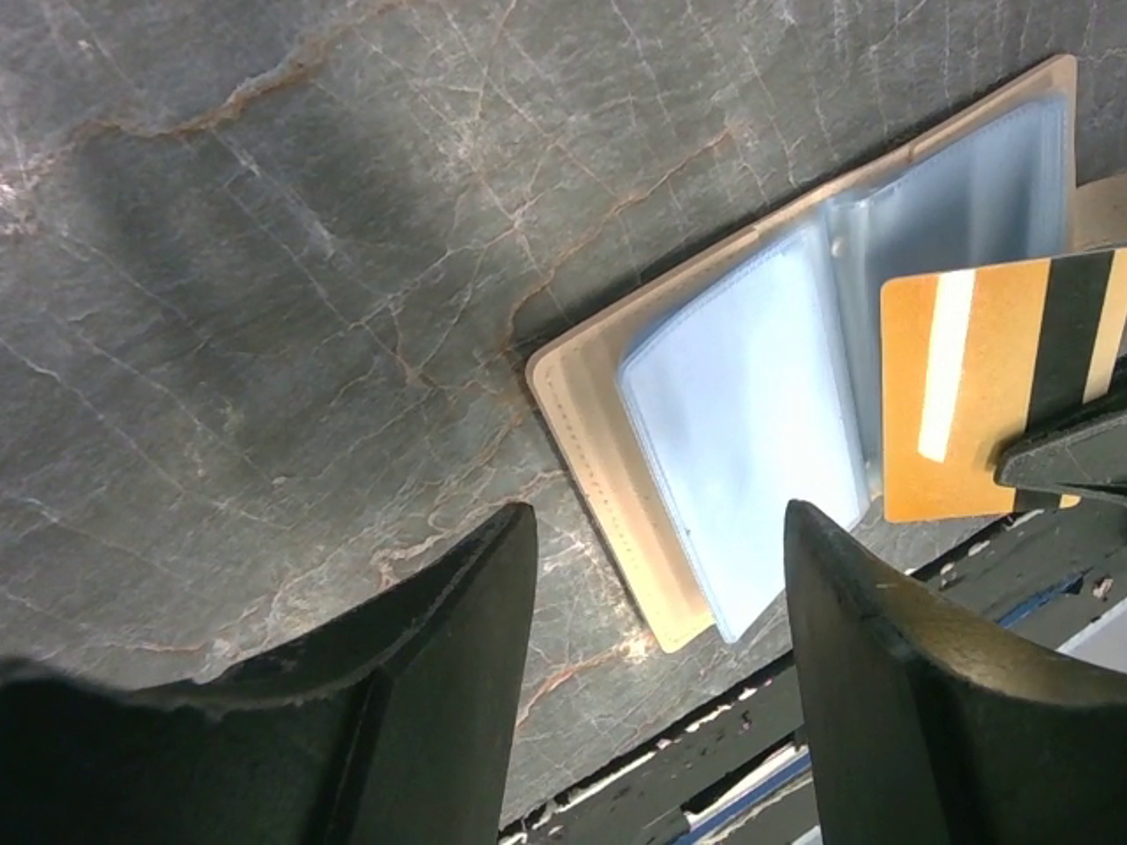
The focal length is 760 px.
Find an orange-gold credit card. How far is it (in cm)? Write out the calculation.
Location: (999, 333)
Endpoints: (883, 386), (1109, 383)
Apparent span = sqrt((1109 - 883)**2 + (386 - 383)**2) = 226 px
Actual span ~ 5.4 cm
Distance from the camera = focal length * actual span / apparent span = 760 * 5.4 / 226 = 18.2 cm
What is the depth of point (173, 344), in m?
0.121
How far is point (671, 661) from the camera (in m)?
0.227
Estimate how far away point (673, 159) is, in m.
0.150
